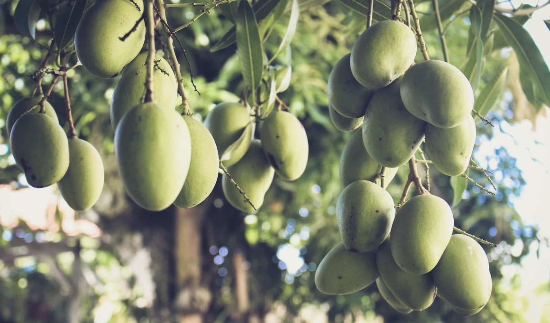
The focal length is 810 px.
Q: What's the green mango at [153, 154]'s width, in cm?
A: 7 centimetres.
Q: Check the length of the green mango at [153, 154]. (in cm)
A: 10 centimetres.
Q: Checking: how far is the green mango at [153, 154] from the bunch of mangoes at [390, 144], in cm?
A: 30 centimetres.
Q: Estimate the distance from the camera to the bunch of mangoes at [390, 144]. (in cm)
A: 92 centimetres.
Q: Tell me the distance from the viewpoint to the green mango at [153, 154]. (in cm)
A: 75 centimetres.
